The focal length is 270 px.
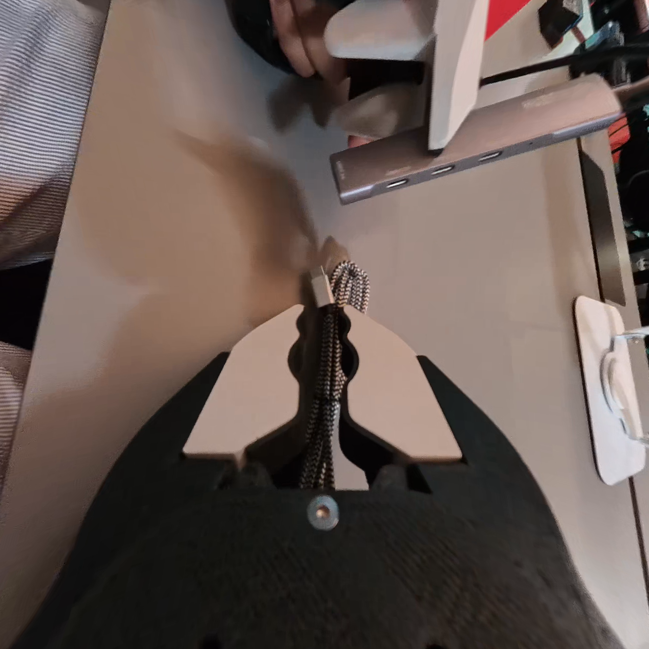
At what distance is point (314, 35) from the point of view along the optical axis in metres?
0.136

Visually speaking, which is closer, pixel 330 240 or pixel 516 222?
pixel 330 240

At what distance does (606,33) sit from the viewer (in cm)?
44.7

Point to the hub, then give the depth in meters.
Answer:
[467,154], 0.104 meters

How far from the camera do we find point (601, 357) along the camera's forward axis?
1.175 ft

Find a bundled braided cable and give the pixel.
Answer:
(325, 368)

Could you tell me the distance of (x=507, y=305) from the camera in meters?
0.268

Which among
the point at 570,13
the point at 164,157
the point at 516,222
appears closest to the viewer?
the point at 164,157

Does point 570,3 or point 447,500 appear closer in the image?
point 447,500

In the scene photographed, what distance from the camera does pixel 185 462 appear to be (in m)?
0.062

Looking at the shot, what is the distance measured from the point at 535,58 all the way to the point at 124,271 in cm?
61.4

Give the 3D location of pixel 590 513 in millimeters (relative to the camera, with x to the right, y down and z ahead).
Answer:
(284, 202, 291)

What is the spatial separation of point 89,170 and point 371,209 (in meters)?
0.157

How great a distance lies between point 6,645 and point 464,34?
24.7 cm

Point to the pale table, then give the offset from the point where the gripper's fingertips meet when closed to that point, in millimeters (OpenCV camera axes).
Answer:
[456, 281], offset (114, -30, 89)

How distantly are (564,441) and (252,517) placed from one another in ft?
1.201

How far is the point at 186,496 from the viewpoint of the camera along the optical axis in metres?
0.056

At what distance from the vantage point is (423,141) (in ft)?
0.351

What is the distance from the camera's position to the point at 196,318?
0.423 ft

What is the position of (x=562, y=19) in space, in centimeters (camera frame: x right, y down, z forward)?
(36.2, -46.4, 41.4)
